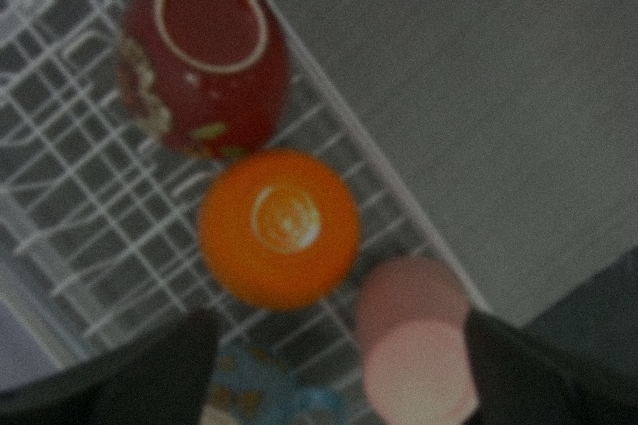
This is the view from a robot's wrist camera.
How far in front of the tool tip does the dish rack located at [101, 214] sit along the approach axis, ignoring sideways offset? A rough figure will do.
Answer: 17 cm forward.
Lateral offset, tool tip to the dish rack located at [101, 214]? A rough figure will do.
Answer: Roughly 20 cm to the left for the dish rack located at [101, 214].
